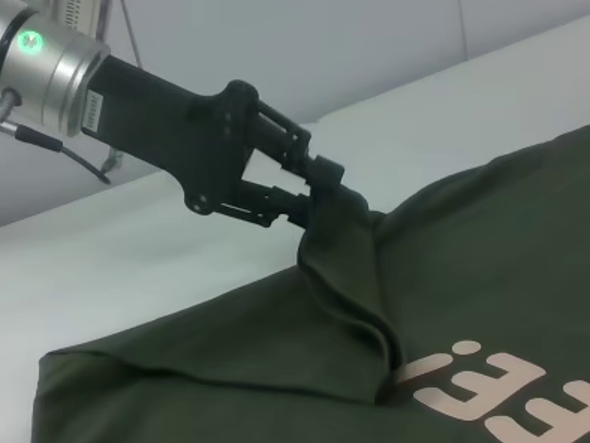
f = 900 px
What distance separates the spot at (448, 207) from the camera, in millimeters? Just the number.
616
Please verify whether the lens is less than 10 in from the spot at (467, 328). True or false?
false
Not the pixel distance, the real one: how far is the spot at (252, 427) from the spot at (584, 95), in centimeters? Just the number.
52.6
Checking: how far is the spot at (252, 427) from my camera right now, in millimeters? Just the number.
412
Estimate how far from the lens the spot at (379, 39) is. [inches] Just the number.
39.6
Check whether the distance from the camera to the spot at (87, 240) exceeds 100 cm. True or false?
false
